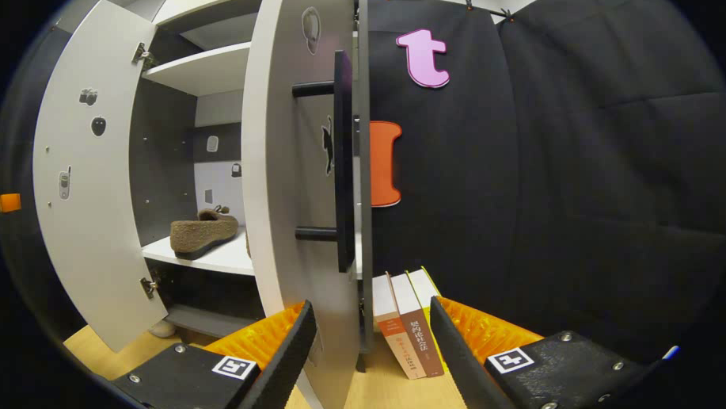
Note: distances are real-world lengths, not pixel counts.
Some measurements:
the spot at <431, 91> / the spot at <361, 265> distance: 26.8 inches
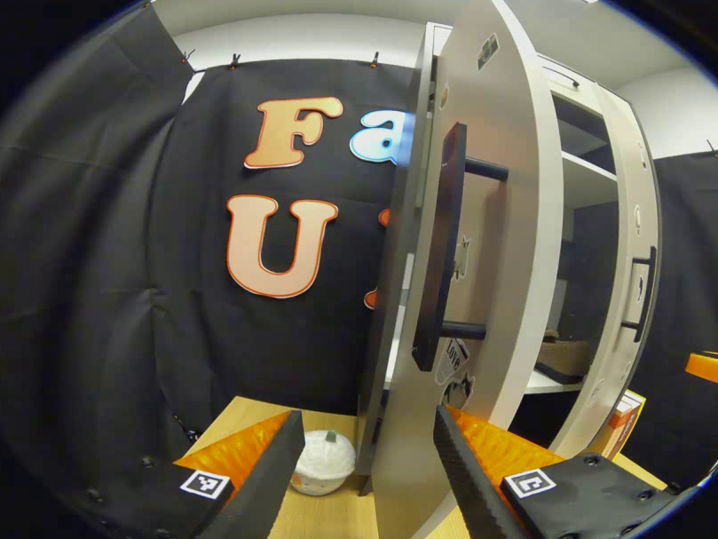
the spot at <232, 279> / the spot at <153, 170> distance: 19.7 inches
